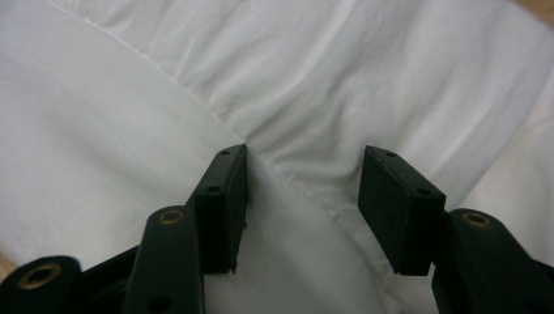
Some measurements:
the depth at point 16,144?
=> 6 inches
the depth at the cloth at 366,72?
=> 6 inches
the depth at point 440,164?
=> 5 inches
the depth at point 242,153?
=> 5 inches
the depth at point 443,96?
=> 5 inches
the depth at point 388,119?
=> 5 inches
